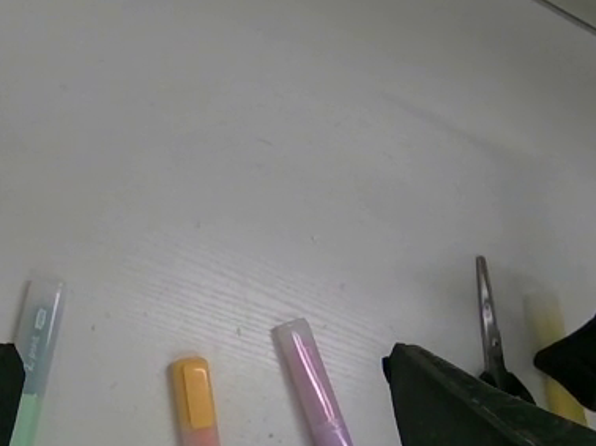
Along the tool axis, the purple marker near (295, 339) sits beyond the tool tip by 16 cm.
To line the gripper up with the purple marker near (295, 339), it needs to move 5 cm right.
